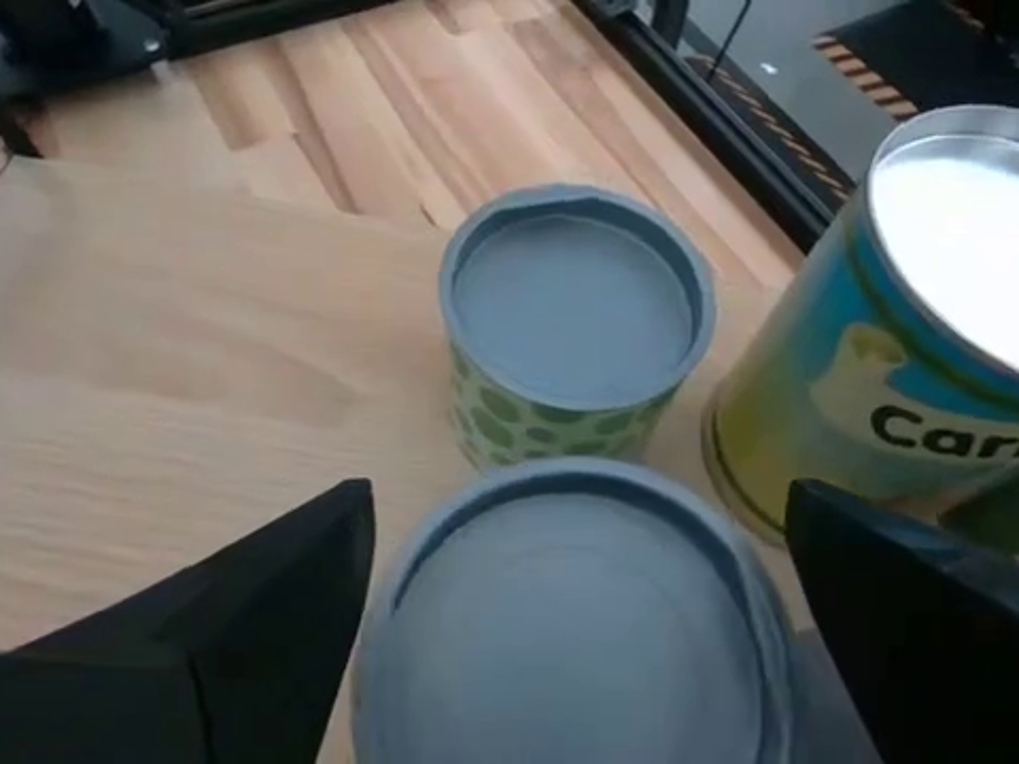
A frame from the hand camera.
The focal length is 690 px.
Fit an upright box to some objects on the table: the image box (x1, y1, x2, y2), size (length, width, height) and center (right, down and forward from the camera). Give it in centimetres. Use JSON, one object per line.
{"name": "green patterned cup", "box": [439, 185, 715, 469], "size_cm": [6.5, 6.4, 5.8], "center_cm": [1.5, -0.7, 18.8]}

